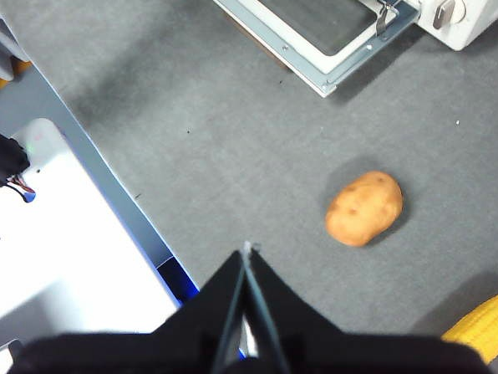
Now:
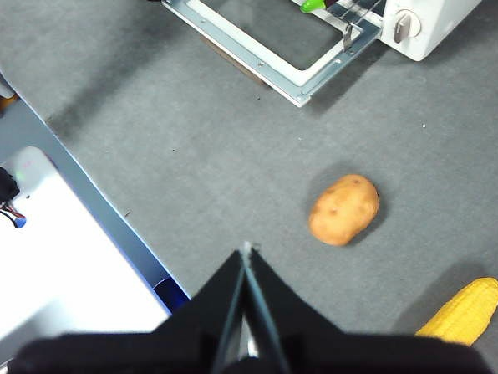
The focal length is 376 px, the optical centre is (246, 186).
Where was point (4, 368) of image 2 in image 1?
[5, 350]
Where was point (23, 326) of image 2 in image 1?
[25, 305]
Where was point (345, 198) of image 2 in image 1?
[367, 198]
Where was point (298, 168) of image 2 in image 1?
[318, 160]
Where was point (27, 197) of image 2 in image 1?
[38, 171]
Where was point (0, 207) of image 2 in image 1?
[10, 179]
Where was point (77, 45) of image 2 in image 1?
[93, 13]
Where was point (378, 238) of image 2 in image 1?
[397, 240]
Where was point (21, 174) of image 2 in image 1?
[32, 147]
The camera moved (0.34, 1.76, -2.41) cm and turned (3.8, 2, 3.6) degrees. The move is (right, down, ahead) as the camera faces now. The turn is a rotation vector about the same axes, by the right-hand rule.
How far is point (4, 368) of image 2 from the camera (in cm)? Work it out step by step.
Same point in image 1: (5, 350)
Lens distortion: small
Corrected for the turn = (5, 350) rotated by (-3.8, -2, -3.6) degrees = (-10, 401)
Disparity in y = 401 − 368 = 33 px
Pixels from centre = 401 − 186 = 215 px
Depth = (focal length × move down − pixels from centre × move ahead) ÷ disparity = (376 × 1.76 − 215 × (-2.41)) ÷ 33 = (661.76 − (-518.15)) ÷ 33 = 1179.91 ÷ 33 = 35.8 cm
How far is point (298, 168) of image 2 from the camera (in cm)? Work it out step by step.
Same point in image 1: (318, 160)
Lens distortion: small
Corrected for the turn = (318, 160) rotated by (-3.8, -2, -3.6) degrees = (303, 181)
Disparity in y = 181 − 168 = 13 px
Pixels from centre = 181 − 186 = -5 px
Depth = (focal length × move down − pixels from centre × move ahead) ÷ disparity = (376 × 1.76 − (-5) × (-2.41)) ÷ 13 = (661.76 − 12.05) ÷ 13 = 649.71 ÷ 13 = 50.0 cm
